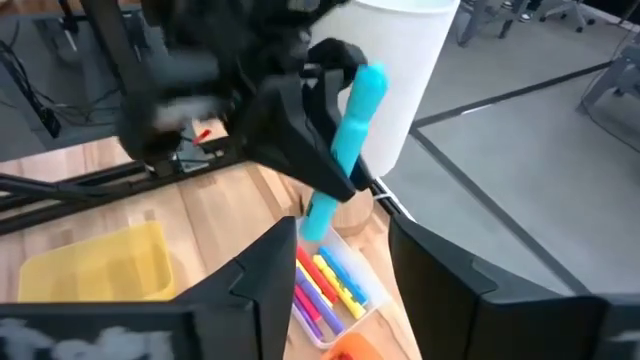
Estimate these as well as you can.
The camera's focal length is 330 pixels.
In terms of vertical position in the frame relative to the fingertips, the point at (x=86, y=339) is further down.
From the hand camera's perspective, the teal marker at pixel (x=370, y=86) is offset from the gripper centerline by 0.042 m up.
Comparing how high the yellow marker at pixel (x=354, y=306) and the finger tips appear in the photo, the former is lower.
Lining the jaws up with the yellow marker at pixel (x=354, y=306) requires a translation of 0.045 m right and 0.311 m down.
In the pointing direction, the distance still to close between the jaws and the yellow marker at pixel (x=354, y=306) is 0.308 m.
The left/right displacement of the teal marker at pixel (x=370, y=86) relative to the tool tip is 0.014 m right.
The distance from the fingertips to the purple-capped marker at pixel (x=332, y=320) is 0.415 m.
